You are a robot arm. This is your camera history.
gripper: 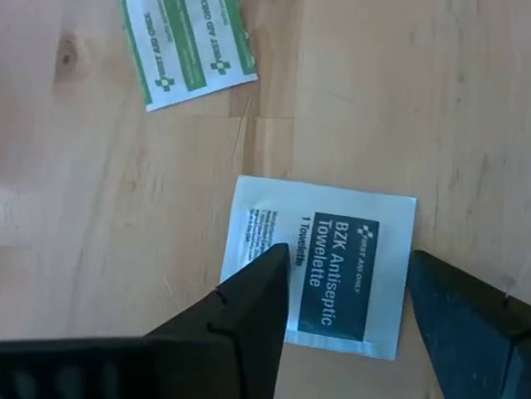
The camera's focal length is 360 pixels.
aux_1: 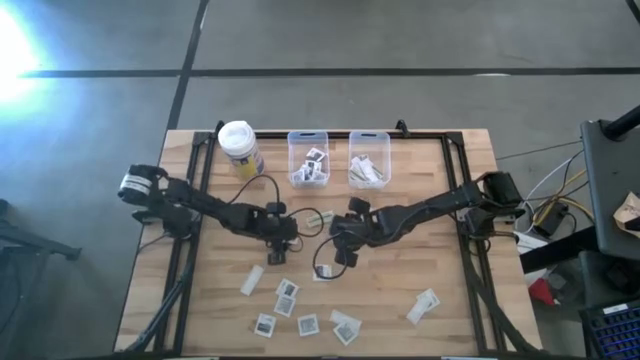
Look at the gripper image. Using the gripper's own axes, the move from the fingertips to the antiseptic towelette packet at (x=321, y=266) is 1 cm to the left, 0 cm down and 0 cm forward.
